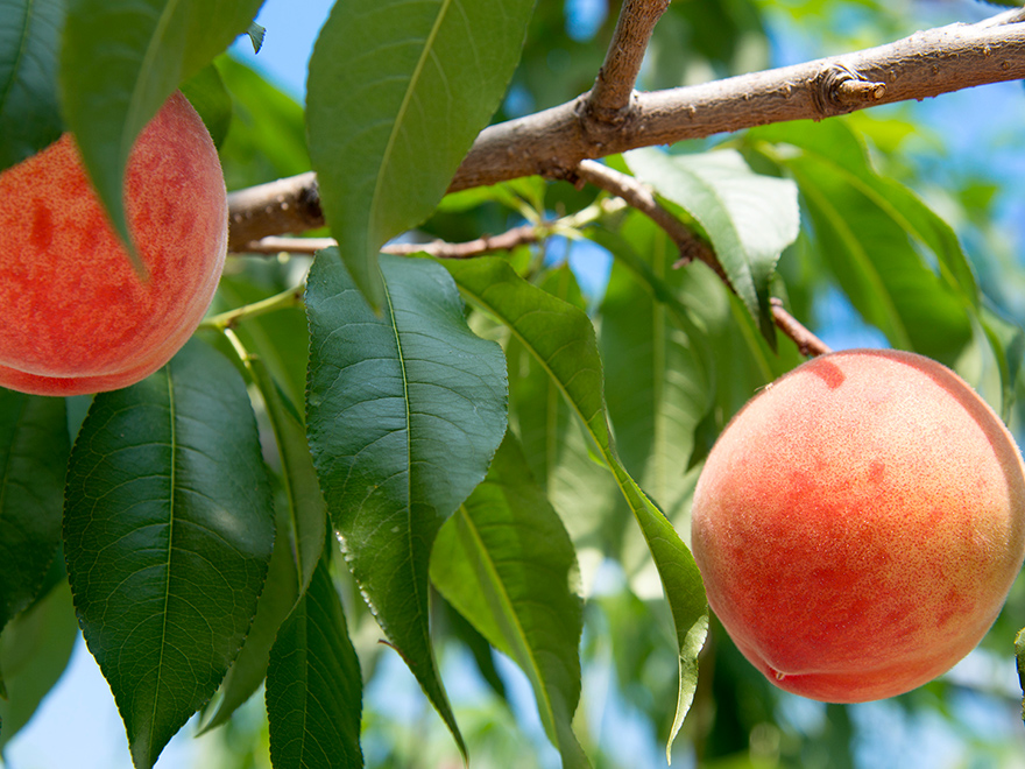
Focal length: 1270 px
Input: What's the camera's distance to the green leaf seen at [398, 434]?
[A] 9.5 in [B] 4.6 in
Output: A
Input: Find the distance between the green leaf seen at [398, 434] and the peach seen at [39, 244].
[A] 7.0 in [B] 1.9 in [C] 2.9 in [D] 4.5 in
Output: C
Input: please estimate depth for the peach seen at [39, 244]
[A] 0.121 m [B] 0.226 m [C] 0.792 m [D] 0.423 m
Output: B
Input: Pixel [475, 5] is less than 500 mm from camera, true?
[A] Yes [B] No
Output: A
